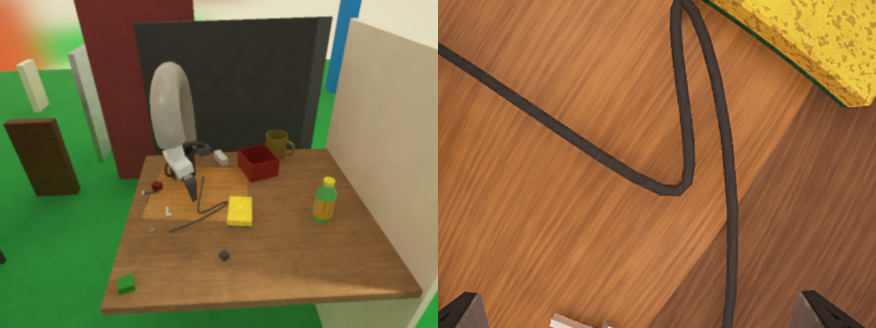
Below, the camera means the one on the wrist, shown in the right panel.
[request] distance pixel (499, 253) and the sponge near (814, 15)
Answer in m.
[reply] Roughly 0.210 m
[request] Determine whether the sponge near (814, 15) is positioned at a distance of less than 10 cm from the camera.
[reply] No
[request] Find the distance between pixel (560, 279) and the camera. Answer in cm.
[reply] Roughly 20.1 cm
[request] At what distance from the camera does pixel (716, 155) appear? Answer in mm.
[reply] Roughly 195 mm
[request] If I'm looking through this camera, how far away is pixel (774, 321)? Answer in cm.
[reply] Roughly 20.5 cm
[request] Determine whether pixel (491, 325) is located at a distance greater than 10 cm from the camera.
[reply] Yes
